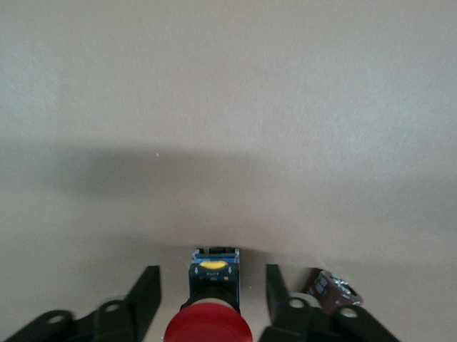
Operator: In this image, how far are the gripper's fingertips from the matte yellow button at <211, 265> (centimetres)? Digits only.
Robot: 1.6
